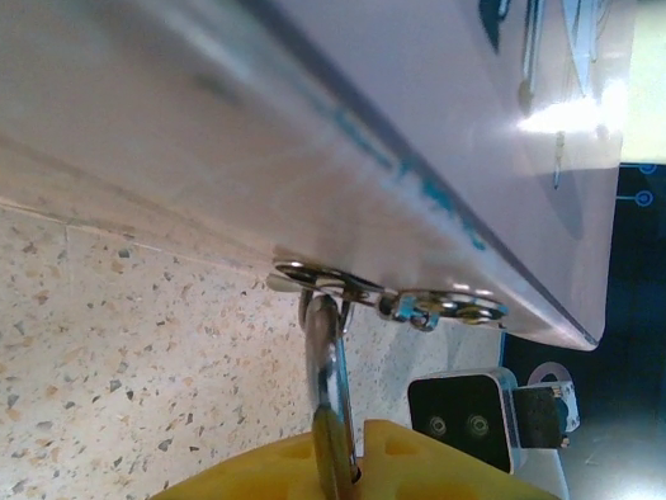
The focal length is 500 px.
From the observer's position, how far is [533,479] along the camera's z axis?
18.5cm

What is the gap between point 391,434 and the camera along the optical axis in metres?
0.081

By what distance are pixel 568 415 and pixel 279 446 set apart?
169 mm

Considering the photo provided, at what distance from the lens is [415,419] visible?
0.205m

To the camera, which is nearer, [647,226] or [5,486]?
[5,486]

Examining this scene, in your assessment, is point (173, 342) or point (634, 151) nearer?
point (173, 342)

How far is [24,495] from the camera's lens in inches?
4.00

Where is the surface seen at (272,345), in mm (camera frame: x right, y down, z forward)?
(-21, 34, 173)

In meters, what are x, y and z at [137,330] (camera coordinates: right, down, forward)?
(-0.048, 0.020, 0.123)

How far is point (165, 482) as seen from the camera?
13.5 centimetres

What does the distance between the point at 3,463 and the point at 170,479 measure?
4.9 cm

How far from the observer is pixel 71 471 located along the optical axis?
110 mm

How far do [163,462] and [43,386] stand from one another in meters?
0.045

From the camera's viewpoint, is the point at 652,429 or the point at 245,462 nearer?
the point at 245,462

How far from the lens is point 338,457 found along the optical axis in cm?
6.5

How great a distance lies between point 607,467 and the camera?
562 millimetres

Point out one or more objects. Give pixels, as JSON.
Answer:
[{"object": "glossy pink box lid", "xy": [563, 121]}]

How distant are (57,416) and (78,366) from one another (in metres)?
0.011
